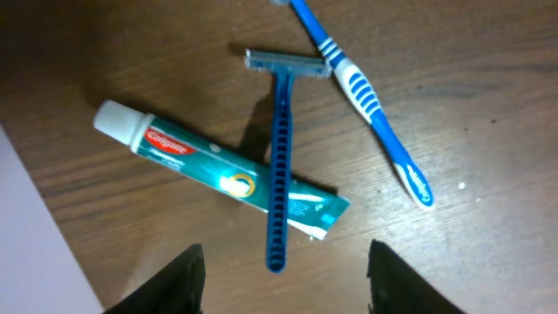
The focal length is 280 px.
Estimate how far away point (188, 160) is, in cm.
14.4
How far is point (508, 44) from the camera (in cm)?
15.9
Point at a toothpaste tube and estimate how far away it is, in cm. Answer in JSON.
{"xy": [155, 139], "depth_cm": 13.8}
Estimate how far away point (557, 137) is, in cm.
18.2
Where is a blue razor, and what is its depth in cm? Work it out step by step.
Pixel: (289, 66)
Edge pixels: (266, 254), (289, 56)
Apparent span = √((289 − 266)² + (254 − 56)²) = 199 px
Physical span ≈ 10.4 cm
Depth = focal length × physical span ÷ apparent span = 280 × 10.4 ÷ 199 = 14.6 cm
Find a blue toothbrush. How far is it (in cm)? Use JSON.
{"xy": [353, 81], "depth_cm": 14.4}
